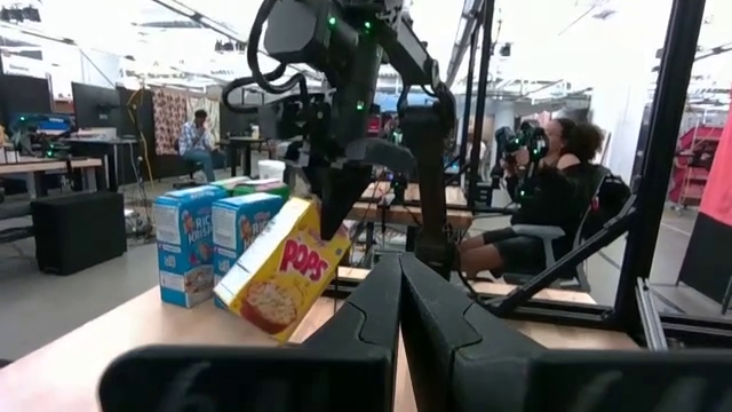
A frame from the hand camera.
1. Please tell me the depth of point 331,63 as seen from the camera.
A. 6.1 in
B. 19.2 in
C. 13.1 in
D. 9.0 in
C.
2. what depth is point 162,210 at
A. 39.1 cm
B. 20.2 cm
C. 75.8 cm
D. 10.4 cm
A.
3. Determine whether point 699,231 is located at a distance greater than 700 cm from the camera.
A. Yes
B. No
B.
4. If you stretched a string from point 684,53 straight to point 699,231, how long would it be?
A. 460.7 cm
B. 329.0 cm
B.
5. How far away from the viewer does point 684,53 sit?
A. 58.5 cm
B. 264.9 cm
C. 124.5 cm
A.
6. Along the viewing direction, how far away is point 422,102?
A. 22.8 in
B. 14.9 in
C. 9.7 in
A.
